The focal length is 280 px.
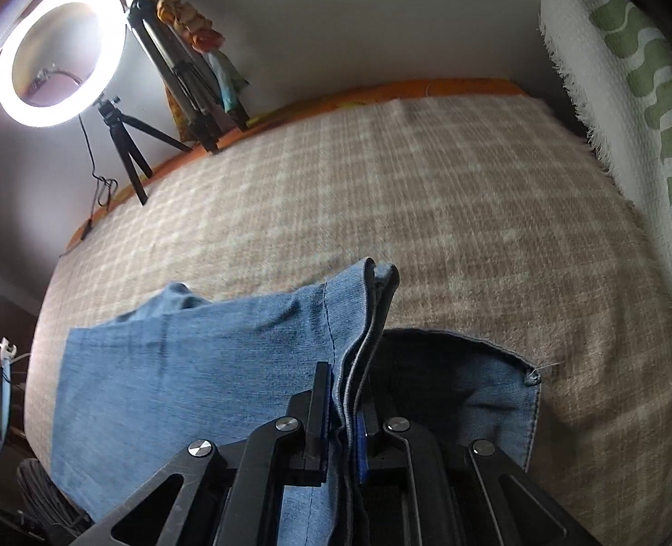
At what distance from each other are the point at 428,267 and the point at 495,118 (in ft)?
0.772

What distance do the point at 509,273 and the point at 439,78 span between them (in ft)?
1.195

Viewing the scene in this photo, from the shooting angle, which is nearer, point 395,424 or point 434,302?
point 395,424

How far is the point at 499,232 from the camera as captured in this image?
19.3cm

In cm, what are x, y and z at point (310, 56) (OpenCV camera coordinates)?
(-3.9, -33.3, 33.5)

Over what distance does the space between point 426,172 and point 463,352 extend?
0.176 metres

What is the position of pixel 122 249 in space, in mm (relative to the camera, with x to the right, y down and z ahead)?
(-337, -44, 350)

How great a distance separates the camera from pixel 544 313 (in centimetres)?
15.3

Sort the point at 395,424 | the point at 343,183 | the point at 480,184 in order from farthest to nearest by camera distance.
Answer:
the point at 343,183 → the point at 480,184 → the point at 395,424

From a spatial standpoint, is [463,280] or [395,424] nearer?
[395,424]

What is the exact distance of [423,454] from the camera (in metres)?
0.059

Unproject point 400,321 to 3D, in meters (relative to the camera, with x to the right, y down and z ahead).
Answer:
(0.042, 0.031, 0.181)

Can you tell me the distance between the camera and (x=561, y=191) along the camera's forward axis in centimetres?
19.4

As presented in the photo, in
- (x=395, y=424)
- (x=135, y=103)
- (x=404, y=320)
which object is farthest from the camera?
(x=135, y=103)

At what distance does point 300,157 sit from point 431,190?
0.514 feet

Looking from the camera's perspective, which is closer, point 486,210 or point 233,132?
point 486,210

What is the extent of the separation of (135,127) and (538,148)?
58.9cm

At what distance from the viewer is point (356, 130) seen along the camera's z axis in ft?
1.006

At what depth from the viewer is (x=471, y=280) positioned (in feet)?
0.595

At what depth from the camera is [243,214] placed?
0.282 metres

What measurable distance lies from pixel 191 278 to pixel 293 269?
0.116 metres

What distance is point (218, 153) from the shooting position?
38.3 centimetres

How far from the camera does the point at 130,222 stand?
38.4 centimetres
